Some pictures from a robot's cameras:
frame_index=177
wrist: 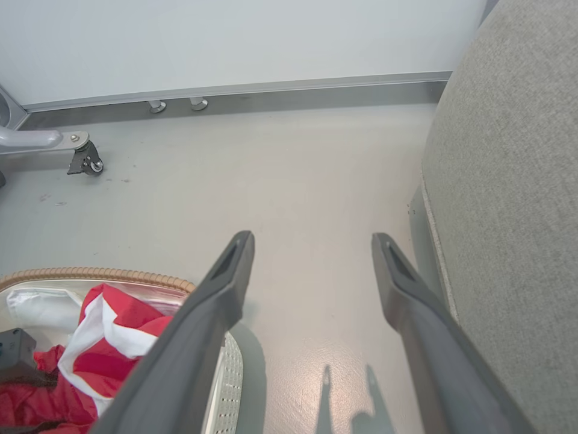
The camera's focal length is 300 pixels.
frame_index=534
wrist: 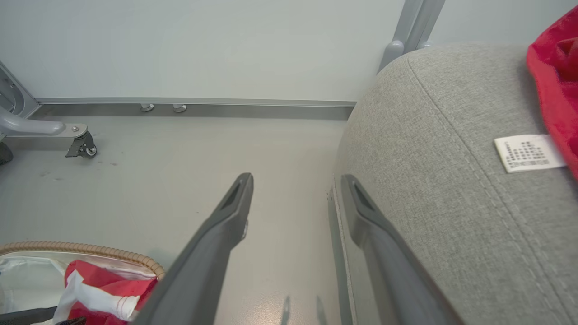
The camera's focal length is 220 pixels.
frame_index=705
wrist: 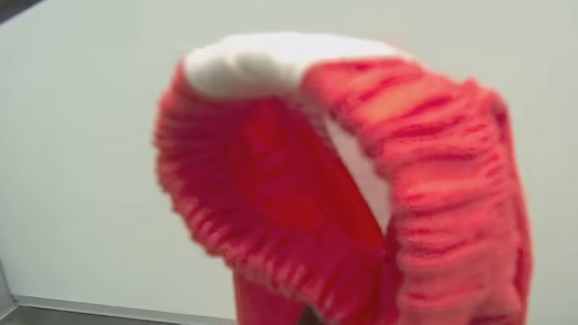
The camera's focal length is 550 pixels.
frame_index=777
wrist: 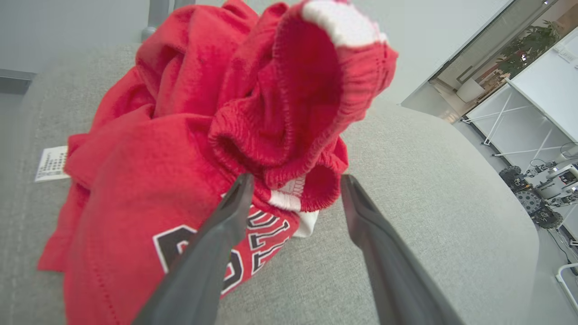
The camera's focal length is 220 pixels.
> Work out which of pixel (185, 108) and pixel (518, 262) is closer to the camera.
Pixel (185, 108).
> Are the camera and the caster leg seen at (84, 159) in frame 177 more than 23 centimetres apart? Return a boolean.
True
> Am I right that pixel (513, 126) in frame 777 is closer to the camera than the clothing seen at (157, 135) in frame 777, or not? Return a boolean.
False
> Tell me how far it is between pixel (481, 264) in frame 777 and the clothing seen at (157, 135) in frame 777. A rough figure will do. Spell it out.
Forty centimetres.
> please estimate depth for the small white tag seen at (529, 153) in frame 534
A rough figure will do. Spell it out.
Thirteen centimetres.
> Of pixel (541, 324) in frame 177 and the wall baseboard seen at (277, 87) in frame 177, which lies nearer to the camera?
Pixel (541, 324) in frame 177.
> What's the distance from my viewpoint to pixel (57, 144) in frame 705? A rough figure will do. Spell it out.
Eighty centimetres.
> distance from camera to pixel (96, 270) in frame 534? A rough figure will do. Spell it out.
Twenty-four centimetres.
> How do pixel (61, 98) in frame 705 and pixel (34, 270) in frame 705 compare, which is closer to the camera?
Pixel (61, 98) in frame 705.
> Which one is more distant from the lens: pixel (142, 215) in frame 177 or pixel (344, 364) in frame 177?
Pixel (142, 215) in frame 177.
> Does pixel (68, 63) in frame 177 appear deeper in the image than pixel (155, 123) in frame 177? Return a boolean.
False
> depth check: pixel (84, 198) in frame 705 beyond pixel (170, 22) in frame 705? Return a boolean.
True
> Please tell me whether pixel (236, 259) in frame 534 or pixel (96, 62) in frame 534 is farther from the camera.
Pixel (96, 62) in frame 534.
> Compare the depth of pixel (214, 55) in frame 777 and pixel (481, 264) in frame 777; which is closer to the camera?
Pixel (214, 55) in frame 777.
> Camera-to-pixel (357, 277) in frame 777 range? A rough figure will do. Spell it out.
Eighteen centimetres.
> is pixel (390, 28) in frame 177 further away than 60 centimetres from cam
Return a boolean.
False
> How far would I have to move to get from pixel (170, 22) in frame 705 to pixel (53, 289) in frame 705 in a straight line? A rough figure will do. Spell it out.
Forty-nine centimetres.
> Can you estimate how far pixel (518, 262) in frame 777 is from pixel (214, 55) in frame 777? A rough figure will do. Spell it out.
Fifty-seven centimetres.
